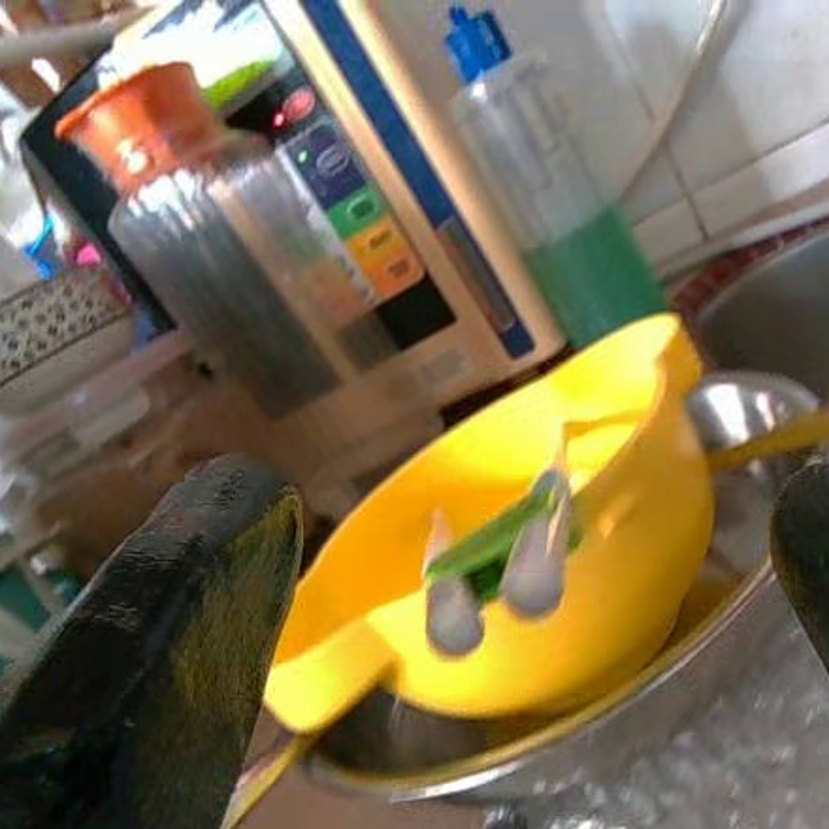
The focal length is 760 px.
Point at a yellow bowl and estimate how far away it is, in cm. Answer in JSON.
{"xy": [355, 635], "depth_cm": 16.5}
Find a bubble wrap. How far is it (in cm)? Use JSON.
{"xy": [756, 809], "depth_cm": 14.0}
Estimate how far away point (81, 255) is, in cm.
48.9
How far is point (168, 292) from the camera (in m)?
0.386
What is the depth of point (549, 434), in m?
0.241
